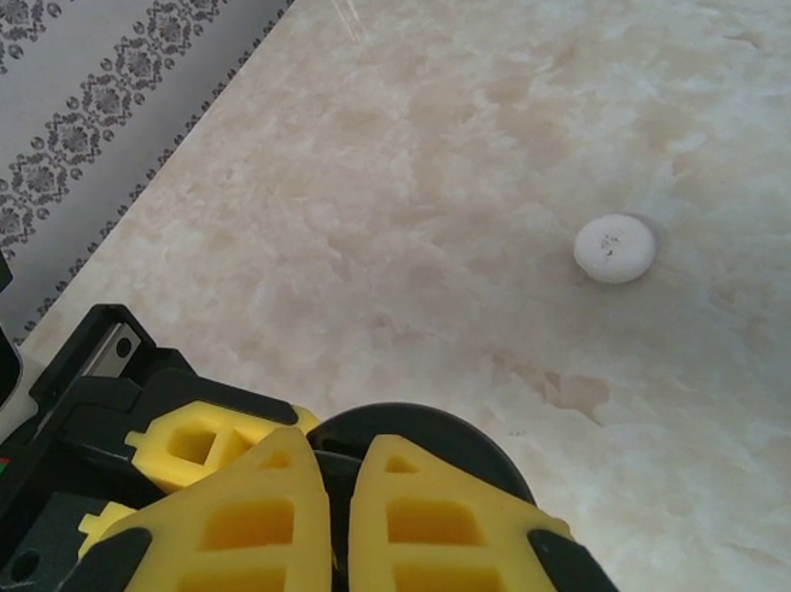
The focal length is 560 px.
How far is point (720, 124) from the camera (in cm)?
40.0
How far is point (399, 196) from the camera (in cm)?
49.0
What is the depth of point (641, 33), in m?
0.47
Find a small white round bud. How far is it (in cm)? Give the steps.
Location: (615, 249)
Opposite edges: (588, 221), (642, 275)
Size in the image = √((642 − 588)² + (275 − 221)²) = 76 px
Physical size ≈ 4.9 cm
Depth = focal length × physical size / size in the image = 560 × 4.9 / 76 = 36.1 cm
